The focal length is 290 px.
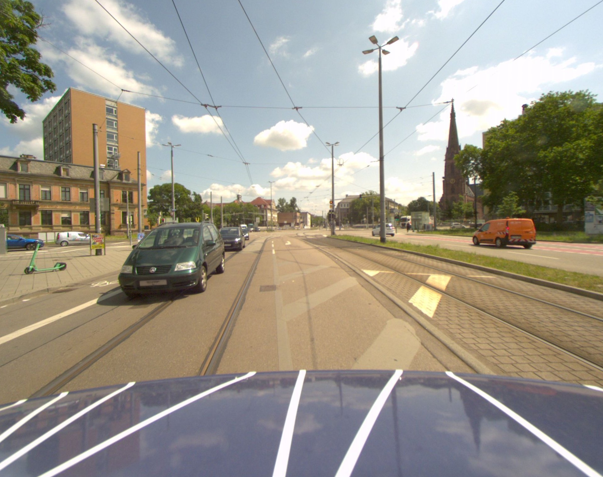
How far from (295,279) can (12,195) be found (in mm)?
59055

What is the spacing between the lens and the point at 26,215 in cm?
4700

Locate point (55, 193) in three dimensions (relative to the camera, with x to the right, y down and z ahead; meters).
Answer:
(-42.51, -7.80, 49.36)

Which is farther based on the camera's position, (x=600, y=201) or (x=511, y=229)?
(x=600, y=201)

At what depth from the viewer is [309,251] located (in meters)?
18.0

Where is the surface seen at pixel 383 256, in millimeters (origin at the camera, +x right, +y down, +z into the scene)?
(4220, 902, 14619)

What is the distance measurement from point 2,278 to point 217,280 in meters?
8.13

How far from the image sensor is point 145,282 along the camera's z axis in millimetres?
5984

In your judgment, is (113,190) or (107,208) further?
(113,190)

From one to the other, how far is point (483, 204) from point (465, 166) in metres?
11.2

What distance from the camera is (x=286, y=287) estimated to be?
7.86 metres

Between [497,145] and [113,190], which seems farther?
[113,190]

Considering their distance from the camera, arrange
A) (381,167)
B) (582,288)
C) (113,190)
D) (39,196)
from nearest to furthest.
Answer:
(582,288), (381,167), (39,196), (113,190)

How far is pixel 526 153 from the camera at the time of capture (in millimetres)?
38327

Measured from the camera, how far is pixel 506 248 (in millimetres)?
16632

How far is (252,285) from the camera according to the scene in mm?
8231

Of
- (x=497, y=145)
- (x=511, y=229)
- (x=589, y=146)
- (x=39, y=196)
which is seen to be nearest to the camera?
(x=511, y=229)

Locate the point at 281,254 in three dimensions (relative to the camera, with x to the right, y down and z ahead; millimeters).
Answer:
(-1126, 907, 16368)

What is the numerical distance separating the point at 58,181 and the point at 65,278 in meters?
53.3

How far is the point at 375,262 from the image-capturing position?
40.5 feet

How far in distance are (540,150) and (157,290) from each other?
5257cm

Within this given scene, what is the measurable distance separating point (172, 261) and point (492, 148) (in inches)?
2296

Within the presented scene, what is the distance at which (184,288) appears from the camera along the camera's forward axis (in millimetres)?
6228
